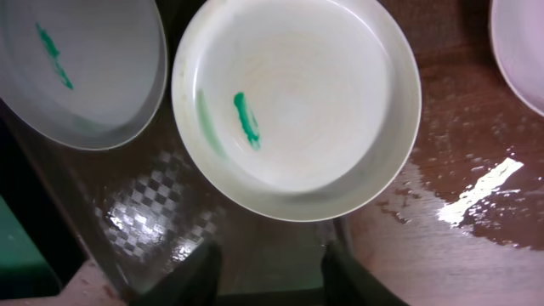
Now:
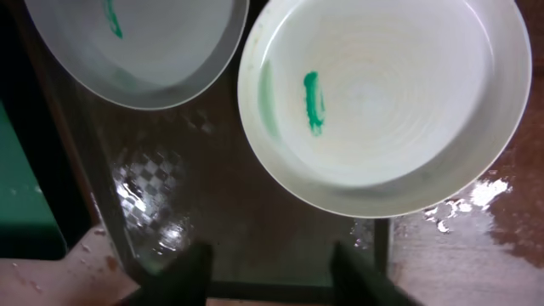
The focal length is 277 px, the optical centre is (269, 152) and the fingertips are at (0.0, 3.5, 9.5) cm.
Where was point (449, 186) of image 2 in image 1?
[381, 181]
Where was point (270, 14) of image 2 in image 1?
[188, 49]
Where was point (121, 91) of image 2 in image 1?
[83, 136]
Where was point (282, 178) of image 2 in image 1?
[234, 194]
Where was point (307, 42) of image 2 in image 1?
[227, 67]
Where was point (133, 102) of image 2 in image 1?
[95, 144]
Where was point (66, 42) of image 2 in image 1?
[27, 100]
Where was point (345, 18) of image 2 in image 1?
[254, 40]
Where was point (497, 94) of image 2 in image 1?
[401, 91]
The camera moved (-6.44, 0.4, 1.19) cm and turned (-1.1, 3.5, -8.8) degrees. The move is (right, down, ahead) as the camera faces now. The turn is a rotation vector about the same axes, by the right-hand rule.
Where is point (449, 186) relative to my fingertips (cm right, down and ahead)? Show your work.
Match in image 1: (381, 181)
Lens distortion: small
With the camera's turn undone = (381, 181) rotated by (1.1, -3.5, 8.8) degrees = (356, 190)
Disparity in x = 356 - 449 = -93 px
Pixels from centre = 356 - 269 = 87 px
Depth = (focal length * move right - pixels from centre * move ahead) / disparity = (277 * (-6.44) - 87 * 1.19) / (-93) = (-1783.88 - 103.53) / (-93) = -1887.41 / (-93) = 20.3 cm
Right of the camera ≈ 13.4 cm
Down from the camera ≈ 2.5 cm
From the fingertips = (right, down, depth) - fingertips = (13.4, 2.5, 20.3) - (0.0, 3.5, 9.5) = (13.4, -1.0, 10.8) cm
Between the fingers? no
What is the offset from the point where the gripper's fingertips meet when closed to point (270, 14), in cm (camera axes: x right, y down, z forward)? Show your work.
Match in image 1: (188, 49)
Lens distortion: small
With the camera's turn undone = (188, 49) rotated by (1.1, -3.5, 8.8) degrees = (186, 28)
Disparity in x = 186 - 270 = -84 px
Pixels from centre = 186 - 269 = -83 px
Depth = (focal length * move right - pixels from centre * move ahead) / disparity = (277 * (-6.44) - (-83) * 1.19) / (-84) = (-1783.88 - (-98.77)) / (-84) = -1685.11 / (-84) = 20.1 cm
Right of the camera = (x - centre x) * depth / focal length = (270 - 269) * 20.1 / 277 = 0.1 cm
Down from the camera = (y - centre y) * depth / focal length = (14 - 152) * 20.1 / 277 = -10.0 cm
From the fingertips = (right, down, depth) - fingertips = (0.1, -10.0, 20.1) - (0.0, 3.5, 9.5) = (0.1, -13.5, 10.6) cm
Between the fingers? no
